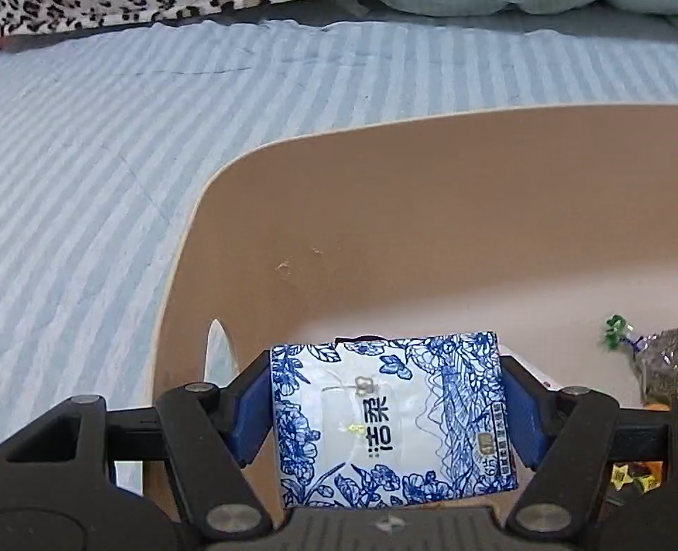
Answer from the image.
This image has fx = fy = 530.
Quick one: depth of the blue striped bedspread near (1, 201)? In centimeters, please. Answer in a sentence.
The blue striped bedspread near (1, 201) appears at a camera distance of 36.2 centimeters.
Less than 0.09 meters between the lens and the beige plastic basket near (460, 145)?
no
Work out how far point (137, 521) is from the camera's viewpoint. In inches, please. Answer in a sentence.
Point (137, 521) has a depth from the camera of 2.4 inches.
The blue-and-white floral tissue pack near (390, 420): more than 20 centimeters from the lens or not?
no
